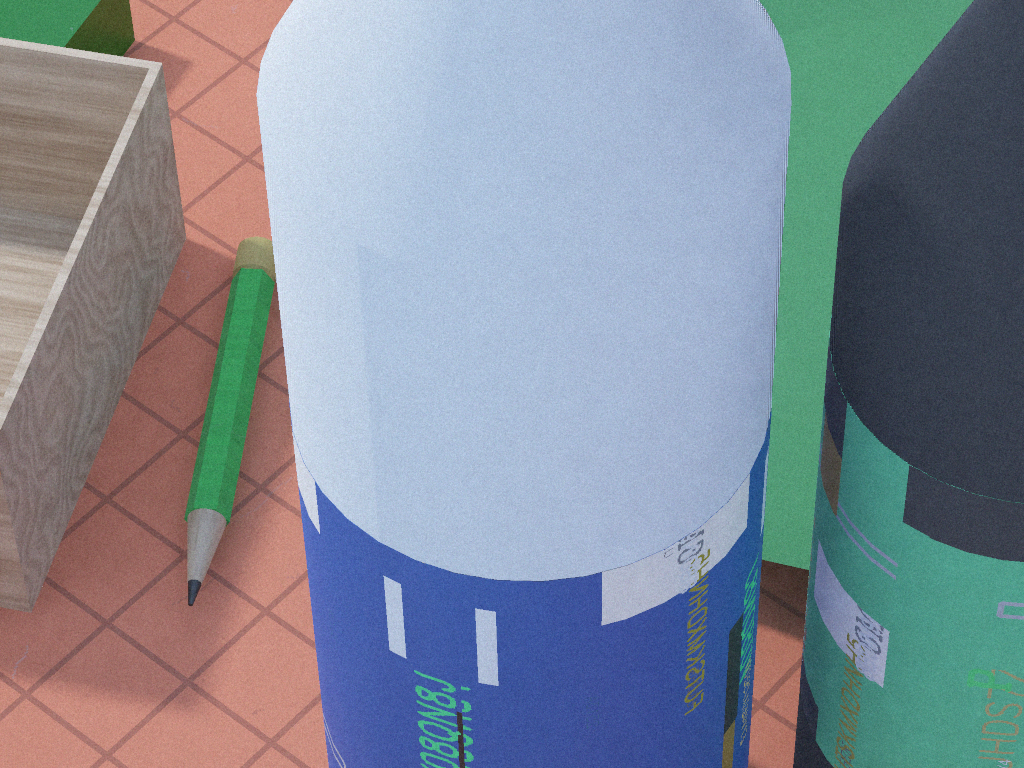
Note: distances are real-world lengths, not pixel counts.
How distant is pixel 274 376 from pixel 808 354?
0.431 ft

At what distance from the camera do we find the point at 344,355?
0.541 m

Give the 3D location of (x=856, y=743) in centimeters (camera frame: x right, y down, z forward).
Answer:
(7.0, 7.3, 66.4)

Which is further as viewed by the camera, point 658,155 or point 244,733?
point 244,733

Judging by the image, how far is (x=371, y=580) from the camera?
586 millimetres

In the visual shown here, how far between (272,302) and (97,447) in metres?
0.062

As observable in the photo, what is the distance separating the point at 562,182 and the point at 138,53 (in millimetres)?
395

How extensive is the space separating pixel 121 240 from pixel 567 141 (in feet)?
0.971

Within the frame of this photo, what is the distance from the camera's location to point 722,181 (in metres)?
0.516

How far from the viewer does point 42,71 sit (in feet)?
2.612

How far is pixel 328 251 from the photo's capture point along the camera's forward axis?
52.3 centimetres

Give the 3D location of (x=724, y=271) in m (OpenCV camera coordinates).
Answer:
(0.034, -0.018, 0.528)

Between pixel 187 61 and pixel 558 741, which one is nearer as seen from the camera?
pixel 558 741

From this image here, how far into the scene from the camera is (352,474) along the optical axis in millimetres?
566

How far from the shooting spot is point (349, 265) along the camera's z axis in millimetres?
521

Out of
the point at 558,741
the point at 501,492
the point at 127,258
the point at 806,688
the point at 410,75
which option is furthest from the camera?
the point at 127,258

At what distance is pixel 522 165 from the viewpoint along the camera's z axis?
0.502m
